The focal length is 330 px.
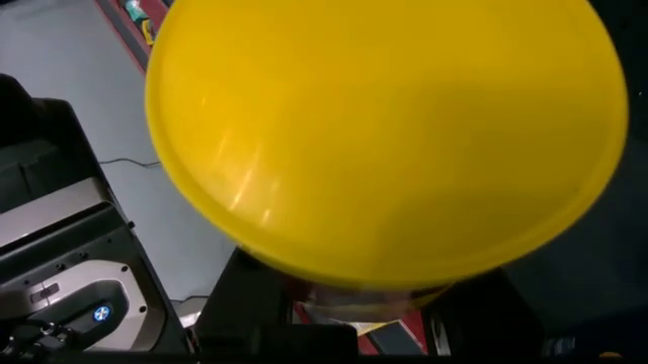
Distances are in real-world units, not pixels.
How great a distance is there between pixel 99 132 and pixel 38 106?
116.9 centimetres

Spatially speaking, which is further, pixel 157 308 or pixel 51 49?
pixel 51 49

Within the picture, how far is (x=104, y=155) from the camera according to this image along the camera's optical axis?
4.751 ft

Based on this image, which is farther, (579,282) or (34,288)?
(34,288)

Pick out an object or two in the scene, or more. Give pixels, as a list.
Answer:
- yellow lid (385, 131)

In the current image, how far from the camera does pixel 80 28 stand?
1.844 meters

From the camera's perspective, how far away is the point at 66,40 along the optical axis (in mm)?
1806

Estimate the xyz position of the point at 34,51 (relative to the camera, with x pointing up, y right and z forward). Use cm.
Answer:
(70.1, -155.1, 178.2)

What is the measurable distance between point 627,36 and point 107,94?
1.877 m

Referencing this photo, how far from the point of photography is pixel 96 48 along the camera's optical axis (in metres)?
1.761

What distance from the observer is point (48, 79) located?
167.2 cm

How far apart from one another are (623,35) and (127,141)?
164.2 cm

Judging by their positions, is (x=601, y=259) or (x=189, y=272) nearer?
(x=601, y=259)

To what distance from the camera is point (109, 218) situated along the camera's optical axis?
447mm

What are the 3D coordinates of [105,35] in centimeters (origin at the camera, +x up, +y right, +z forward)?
(79.2, -118.2, 179.9)

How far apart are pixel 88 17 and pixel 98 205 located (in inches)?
79.72

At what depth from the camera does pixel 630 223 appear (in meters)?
0.277

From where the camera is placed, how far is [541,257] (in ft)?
0.877
